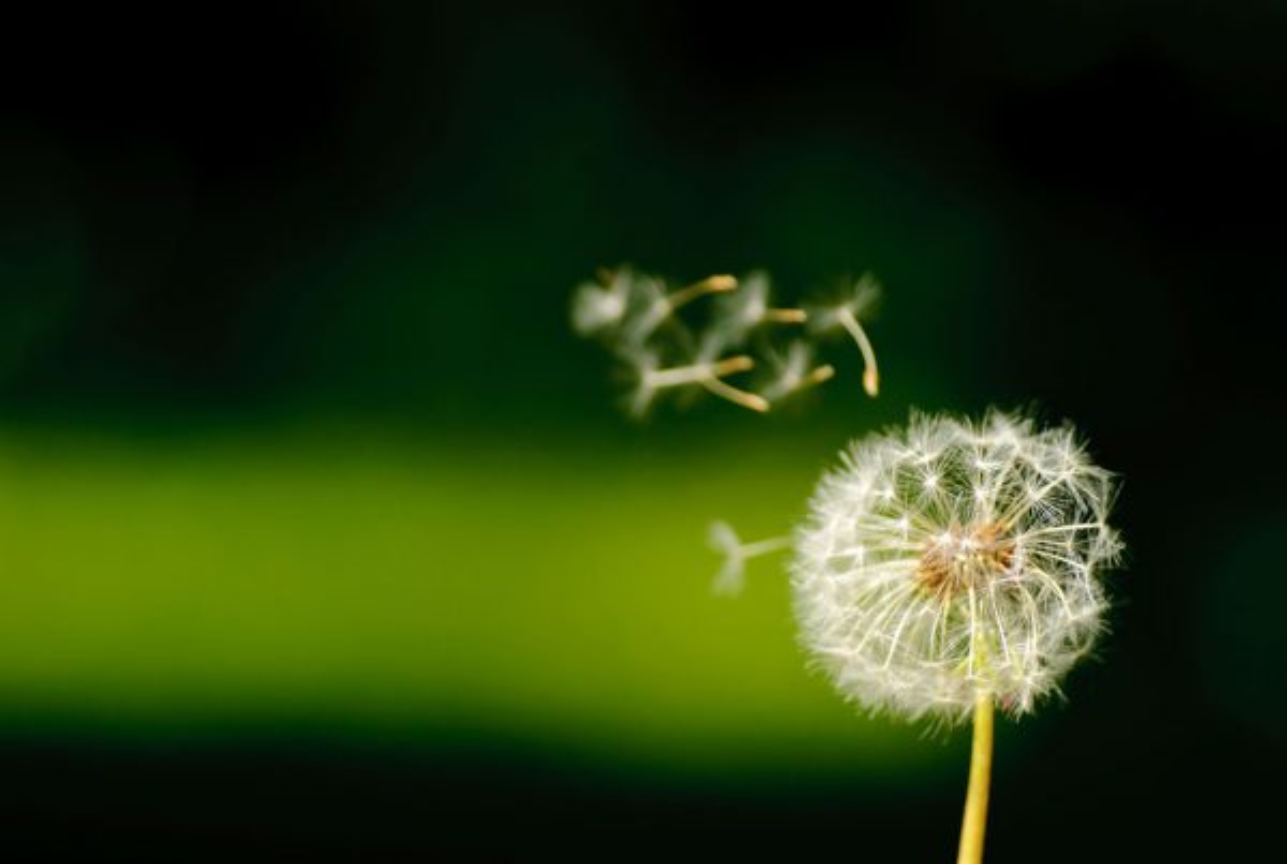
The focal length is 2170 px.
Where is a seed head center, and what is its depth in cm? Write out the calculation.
Position in the image: (964, 558)
Edge pixels: (916, 579), (1013, 539)
Size in pixels = sqrt((1013 - 916)**2 + (579 - 539)**2) = 105 px
Real size ~ 1.2 cm
Distance from the camera = focal length * real size / size in pixels = 2170 * 1.2 / 105 = 24.8 cm
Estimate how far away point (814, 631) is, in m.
0.27
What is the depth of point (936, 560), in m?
0.24
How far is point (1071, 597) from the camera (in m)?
0.26
